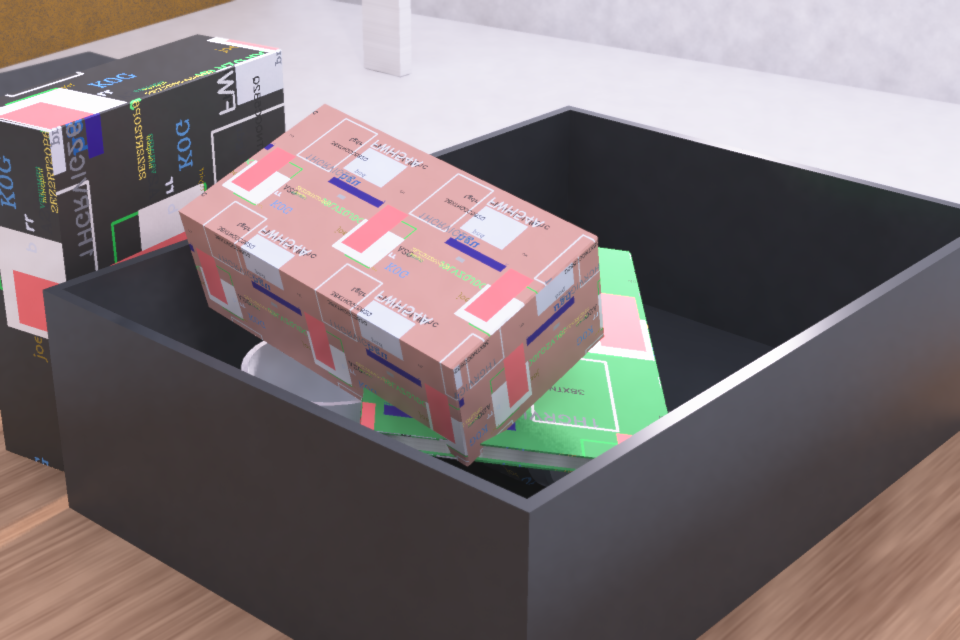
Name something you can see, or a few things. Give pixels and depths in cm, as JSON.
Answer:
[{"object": "box", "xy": [398, 276], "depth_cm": 68.7}]

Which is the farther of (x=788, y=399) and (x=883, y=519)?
(x=883, y=519)

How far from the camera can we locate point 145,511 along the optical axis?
0.748m

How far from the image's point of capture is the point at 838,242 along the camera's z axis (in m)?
0.909

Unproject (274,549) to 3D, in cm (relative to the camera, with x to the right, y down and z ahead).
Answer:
(-8.9, 10.0, 68.5)

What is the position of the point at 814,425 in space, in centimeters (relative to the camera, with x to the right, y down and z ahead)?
(15.5, 4.9, 72.9)

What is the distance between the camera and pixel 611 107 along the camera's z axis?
140.18 inches

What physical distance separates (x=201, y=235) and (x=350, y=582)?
18.4 centimetres

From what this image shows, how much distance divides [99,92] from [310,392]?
0.608 feet

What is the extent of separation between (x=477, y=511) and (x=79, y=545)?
0.266 meters

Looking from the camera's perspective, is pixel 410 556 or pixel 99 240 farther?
pixel 99 240

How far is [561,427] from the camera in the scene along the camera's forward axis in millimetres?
710

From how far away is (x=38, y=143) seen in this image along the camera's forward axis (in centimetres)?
74.7

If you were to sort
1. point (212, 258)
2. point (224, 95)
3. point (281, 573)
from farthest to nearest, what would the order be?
point (224, 95), point (212, 258), point (281, 573)

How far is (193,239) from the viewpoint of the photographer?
742 mm

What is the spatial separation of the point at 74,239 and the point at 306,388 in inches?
5.39

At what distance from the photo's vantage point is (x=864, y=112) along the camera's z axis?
11.593ft

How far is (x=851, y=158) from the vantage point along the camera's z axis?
3.244m
